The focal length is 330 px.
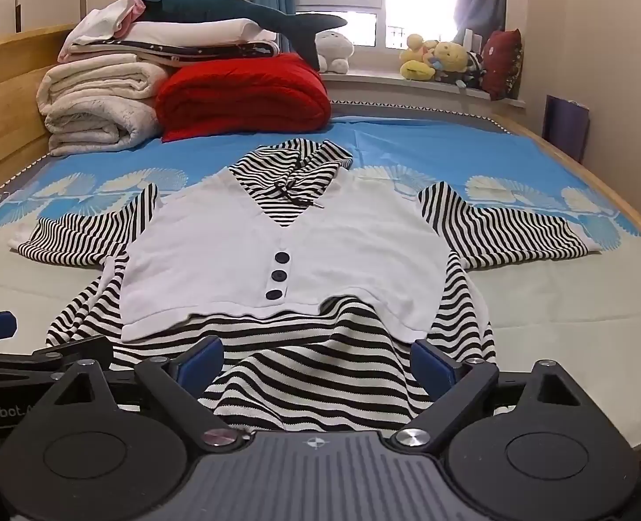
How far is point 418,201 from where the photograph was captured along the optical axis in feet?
1.889

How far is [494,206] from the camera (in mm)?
622

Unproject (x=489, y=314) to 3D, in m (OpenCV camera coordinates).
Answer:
(0.215, 0.068, 0.379)

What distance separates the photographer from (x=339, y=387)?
10.85 inches

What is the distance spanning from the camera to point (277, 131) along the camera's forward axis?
0.990 meters

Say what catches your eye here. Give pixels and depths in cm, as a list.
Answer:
- small garment (284, 255): 45.6 cm

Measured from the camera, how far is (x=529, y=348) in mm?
327

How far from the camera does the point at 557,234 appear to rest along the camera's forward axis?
50.6 cm

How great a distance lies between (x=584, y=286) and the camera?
16.24 inches

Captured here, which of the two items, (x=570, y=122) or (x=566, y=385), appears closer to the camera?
(x=566, y=385)

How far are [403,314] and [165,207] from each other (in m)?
0.455

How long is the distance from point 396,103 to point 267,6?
98.4 centimetres

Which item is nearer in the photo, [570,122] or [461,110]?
[570,122]

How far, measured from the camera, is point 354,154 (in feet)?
2.703

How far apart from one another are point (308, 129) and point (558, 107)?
1.082m

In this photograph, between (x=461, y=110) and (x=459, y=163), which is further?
(x=461, y=110)

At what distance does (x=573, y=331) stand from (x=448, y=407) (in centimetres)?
41.9

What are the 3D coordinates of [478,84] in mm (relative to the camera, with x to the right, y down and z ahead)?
(770, -864, 1318)
